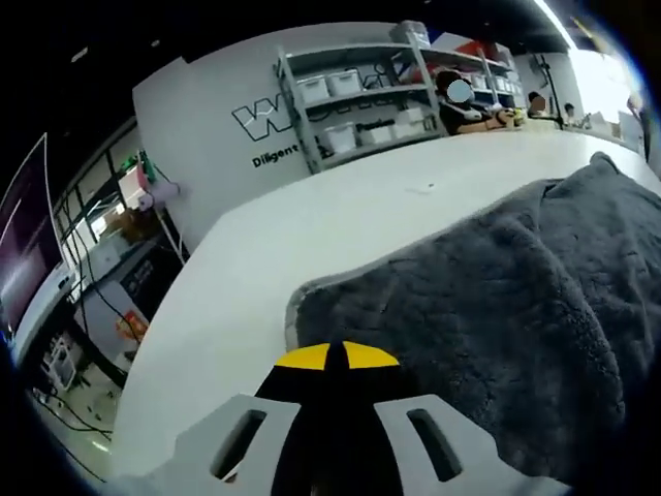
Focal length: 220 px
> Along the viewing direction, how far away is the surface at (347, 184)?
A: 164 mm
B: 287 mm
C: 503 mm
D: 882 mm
C
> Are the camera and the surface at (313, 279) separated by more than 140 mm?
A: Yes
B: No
A
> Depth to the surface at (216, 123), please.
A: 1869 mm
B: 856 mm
A
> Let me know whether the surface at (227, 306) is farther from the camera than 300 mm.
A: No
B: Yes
A
